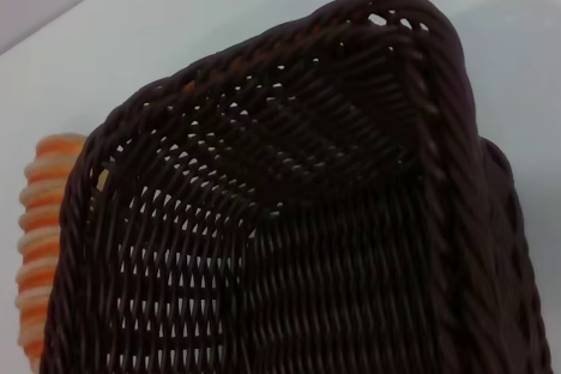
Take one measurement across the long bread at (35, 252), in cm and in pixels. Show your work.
Physical size ≈ 12.3 cm
Edges: (18, 338), (59, 134)
Size in pixels = sqrt((59 - 18)^2 + (338 - 134)^2) = 208 px
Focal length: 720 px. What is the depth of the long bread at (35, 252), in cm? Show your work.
Distance from the camera = focal length * physical size / size in pixels = 720 * 12.3 / 208 = 42.6 cm
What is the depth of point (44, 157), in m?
0.446
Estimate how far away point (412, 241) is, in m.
0.296
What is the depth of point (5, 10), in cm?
54.2
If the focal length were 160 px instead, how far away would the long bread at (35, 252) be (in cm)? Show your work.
Distance from the camera = focal length * physical size / size in pixels = 160 * 12.3 / 208 = 9.5 cm
